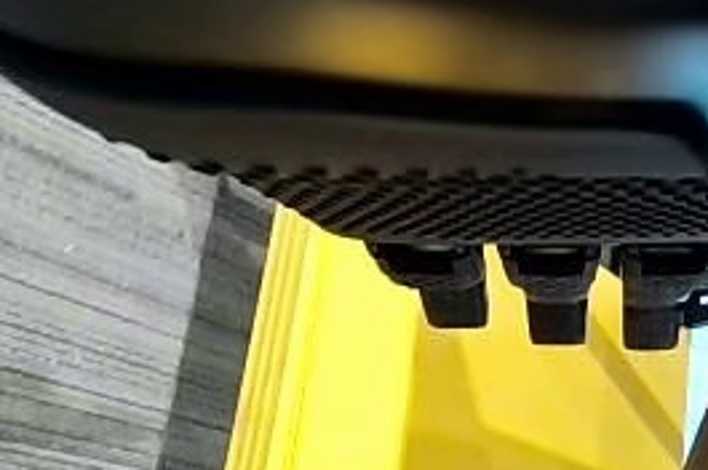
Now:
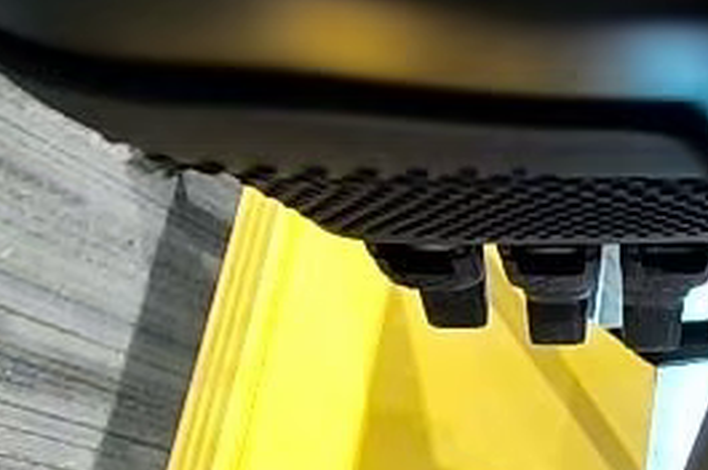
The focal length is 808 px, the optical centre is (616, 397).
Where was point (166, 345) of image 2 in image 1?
[220, 331]
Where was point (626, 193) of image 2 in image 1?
on the gripper
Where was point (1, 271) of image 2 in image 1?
[65, 264]
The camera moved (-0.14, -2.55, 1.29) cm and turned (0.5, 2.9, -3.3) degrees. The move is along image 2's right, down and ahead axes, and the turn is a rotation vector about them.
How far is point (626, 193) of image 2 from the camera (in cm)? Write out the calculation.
Match in image 1: it moves with the camera, so can't triangulate
Estimated depth: about 8.1 cm
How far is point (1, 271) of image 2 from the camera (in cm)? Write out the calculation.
Match in image 1: (65, 264)
Lens distortion: small
With the camera's turn undone = (65, 264) rotated by (-0.5, -2.9, 3.3) degrees = (13, 233)
Shift in y = 233 - 271 = -38 px
Pixels from centre = 233 - 397 = -164 px
Depth = (focal length * move down - pixels from centre * move ahead) / shift = (808 * (-2.55) - (-164) * 1.29) / (-38) = (-2060.4 - (-211.56)) / (-38) = -1848.84 / (-38) = 48.7 cm
